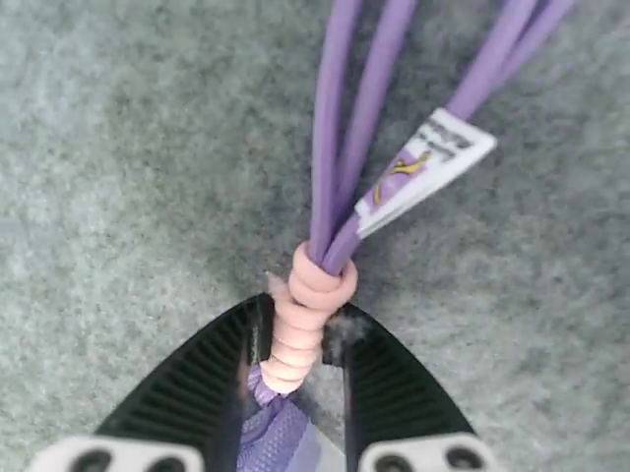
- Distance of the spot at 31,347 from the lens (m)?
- About 0.143 m from the camera.
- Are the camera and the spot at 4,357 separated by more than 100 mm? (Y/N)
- Y.
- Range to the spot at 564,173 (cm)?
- Maybe 10.1 cm.
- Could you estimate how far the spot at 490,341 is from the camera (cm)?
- It's about 11.5 cm away.
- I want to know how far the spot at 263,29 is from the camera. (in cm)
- 10.3 cm.
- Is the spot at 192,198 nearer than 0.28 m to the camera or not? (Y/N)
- Y.
